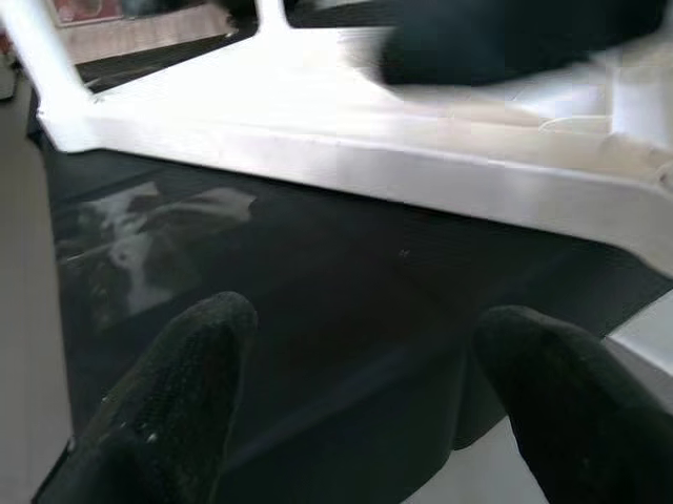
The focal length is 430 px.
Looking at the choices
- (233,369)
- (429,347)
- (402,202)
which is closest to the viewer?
(233,369)

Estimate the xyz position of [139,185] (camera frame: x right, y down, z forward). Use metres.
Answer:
(-0.156, -0.049, 0.328)

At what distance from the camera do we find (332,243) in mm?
238

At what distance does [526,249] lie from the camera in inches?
8.68

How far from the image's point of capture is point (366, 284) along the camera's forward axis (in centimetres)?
21.1

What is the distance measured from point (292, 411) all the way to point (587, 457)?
0.12 m

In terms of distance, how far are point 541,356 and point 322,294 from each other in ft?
0.45

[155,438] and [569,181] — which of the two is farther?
[569,181]

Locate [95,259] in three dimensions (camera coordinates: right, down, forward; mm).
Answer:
(-146, 7, 251)

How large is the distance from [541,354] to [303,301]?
0.445 ft

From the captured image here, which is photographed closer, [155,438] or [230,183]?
[155,438]

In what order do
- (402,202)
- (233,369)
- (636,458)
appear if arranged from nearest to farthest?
(636,458), (233,369), (402,202)

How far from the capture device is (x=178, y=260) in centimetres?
24.1

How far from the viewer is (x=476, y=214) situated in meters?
0.24

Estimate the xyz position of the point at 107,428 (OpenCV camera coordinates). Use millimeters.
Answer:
(-33, 25, 59)

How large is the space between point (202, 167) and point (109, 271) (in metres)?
0.13

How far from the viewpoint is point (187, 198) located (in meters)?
0.30

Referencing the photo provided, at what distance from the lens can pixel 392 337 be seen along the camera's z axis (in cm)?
18.5

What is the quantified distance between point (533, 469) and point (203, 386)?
0.06 m

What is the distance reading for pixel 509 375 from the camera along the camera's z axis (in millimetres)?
86

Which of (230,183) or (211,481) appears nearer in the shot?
(211,481)

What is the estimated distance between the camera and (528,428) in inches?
3.14
